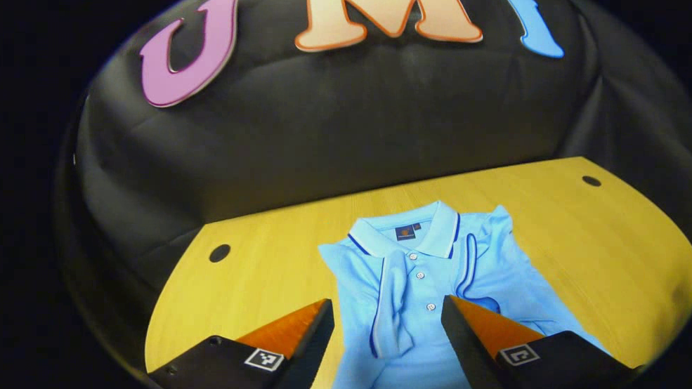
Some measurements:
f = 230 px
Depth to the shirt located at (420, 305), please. It's about 183 millimetres away.
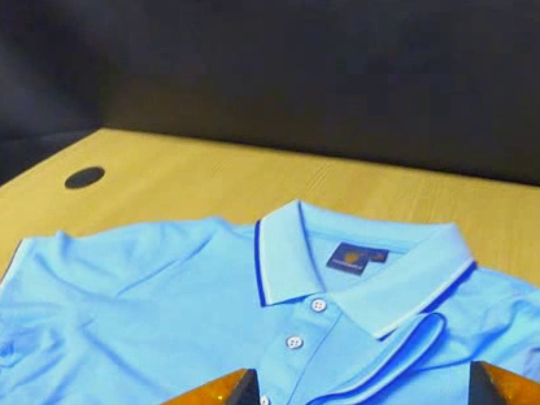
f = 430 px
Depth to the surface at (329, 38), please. It's about 355 millimetres away.
